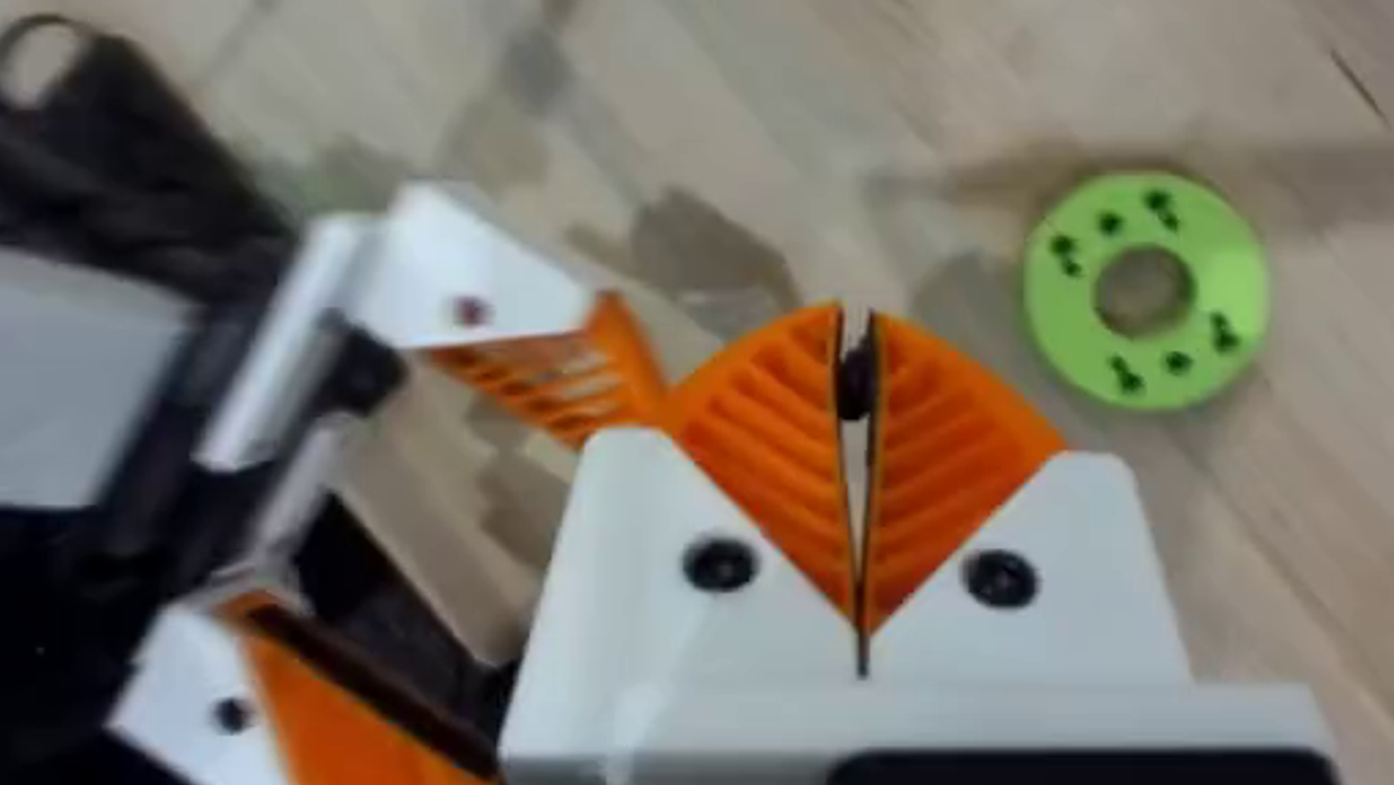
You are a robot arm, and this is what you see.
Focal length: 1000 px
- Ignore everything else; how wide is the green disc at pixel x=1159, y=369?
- 8.9 cm
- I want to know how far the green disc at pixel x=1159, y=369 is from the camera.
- 38.0 cm
